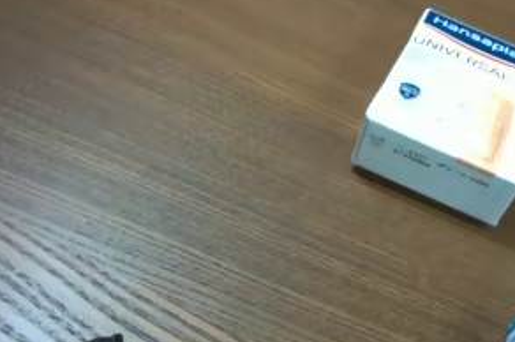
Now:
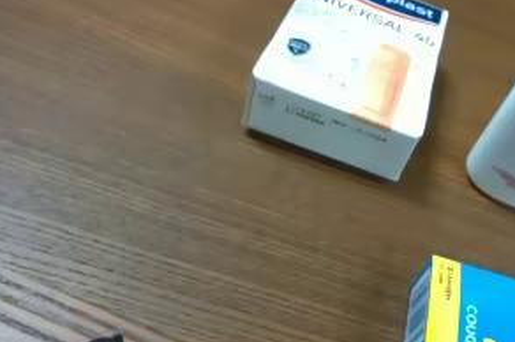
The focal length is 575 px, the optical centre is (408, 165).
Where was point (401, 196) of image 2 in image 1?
[499, 241]
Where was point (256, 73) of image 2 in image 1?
[369, 115]
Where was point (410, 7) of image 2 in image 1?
[514, 56]
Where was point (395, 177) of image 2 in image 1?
[494, 222]
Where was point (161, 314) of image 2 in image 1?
[271, 339]
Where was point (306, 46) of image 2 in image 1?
[416, 91]
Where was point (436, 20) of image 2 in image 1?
out of view
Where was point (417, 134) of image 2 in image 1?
out of view
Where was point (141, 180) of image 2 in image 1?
[258, 210]
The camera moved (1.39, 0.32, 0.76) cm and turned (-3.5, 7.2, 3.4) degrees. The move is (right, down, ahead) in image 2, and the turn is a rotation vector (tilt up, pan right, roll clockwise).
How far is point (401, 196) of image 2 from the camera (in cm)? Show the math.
Match in image 1: (499, 241)
Lens distortion: small
Without the rotation = (499, 241) rotated by (3.5, -7.2, -3.4) degrees = (429, 201)
Shift in x = 429 - 401 = 28 px
Pixels from centre = 429 - 408 = 21 px
Depth = (focal length * move right - pixels from centre * move ahead) / shift = (575 * 1.39 - 21 * 0.76) / 28 = (799.25 - 15.96) / 28 = 783.29 / 28 = 28.0 cm
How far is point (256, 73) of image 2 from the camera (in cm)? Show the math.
Match in image 1: (369, 115)
Lens distortion: small
Without the rotation = (369, 115) rotated by (3.5, -7.2, -3.4) degrees = (291, 83)
Shift in x = 291 - 256 = 35 px
Pixels from centre = 291 - 408 = -117 px
Depth = (focal length * move right - pixels from centre * move ahead) / shift = (575 * 1.39 - (-117) * 0.76) / 35 = (799.25 - (-88.92)) / 35 = 888.17 / 35 = 25.4 cm
